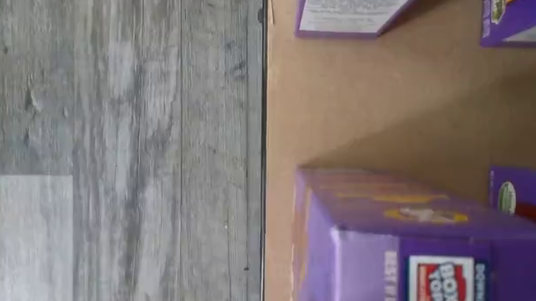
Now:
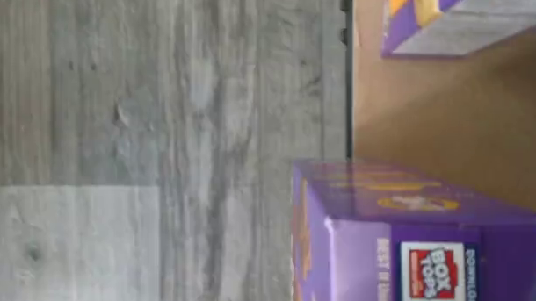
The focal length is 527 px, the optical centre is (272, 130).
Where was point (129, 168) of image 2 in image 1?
[42, 155]
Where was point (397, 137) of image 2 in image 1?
[311, 119]
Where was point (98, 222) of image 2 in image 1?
[9, 212]
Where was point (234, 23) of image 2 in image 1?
[155, 4]
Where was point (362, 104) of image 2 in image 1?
[275, 85]
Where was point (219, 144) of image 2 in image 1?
[138, 131]
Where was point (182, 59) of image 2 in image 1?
[100, 41]
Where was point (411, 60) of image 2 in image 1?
[325, 39]
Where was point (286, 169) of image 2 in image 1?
[209, 158]
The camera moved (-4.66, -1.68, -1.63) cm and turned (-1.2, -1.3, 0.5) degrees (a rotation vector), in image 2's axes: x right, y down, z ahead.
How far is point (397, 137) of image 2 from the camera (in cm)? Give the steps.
In image 1: (311, 119)
Lens distortion: small
Without the rotation = (311, 119) rotated by (1.2, 1.3, -0.5) degrees = (323, 108)
Shift in x = 323 - 397 = -74 px
Pixels from centre = 323 - 272 = 51 px
Depth = (focal length * move right - pixels from centre * move ahead) / shift = (527 * (-4.66) - 51 * (-1.63)) / (-74) = (-2455.82 - (-83.13)) / (-74) = -2372.69 / (-74) = 32.1 cm
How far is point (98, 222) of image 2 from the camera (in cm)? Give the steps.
In image 1: (9, 212)
Lens distortion: small
Without the rotation = (9, 212) rotated by (1.2, 1.3, -0.5) degrees = (25, 202)
Shift in x = 25 - 98 = -73 px
Pixels from centre = 25 - 272 = -247 px
Depth = (focal length * move right - pixels from centre * move ahead) / shift = (527 * (-4.66) - (-247) * (-1.63)) / (-73) = (-2455.82 - 402.61) / (-73) = -2858.43 / (-73) = 39.2 cm
